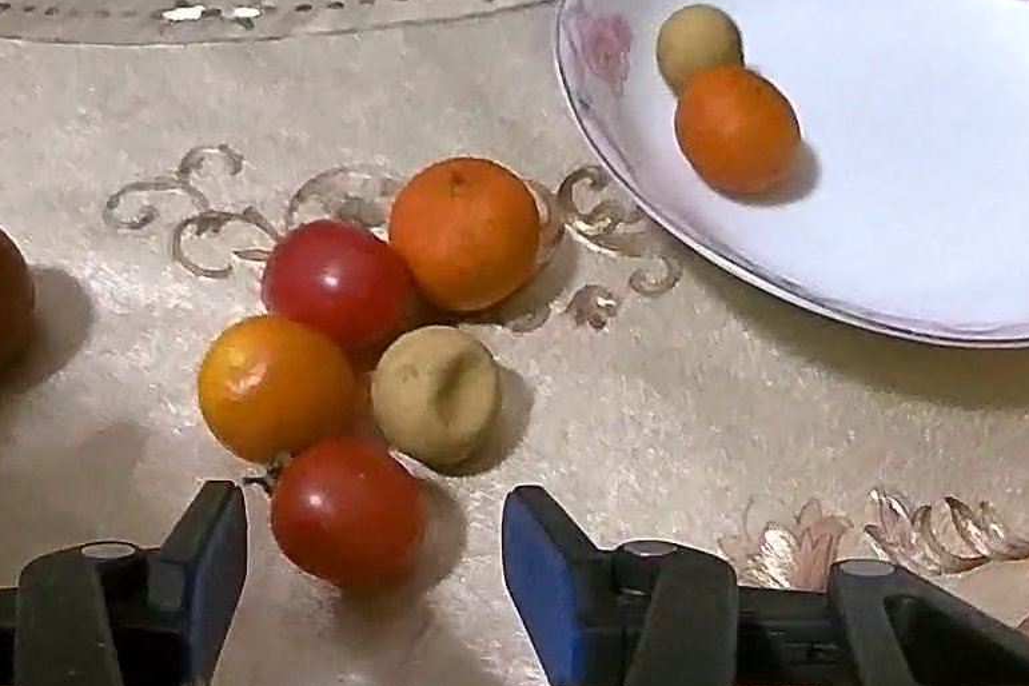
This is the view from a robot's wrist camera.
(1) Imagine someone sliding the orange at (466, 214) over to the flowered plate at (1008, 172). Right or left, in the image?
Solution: right
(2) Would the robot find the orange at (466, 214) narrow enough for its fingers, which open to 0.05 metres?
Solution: yes
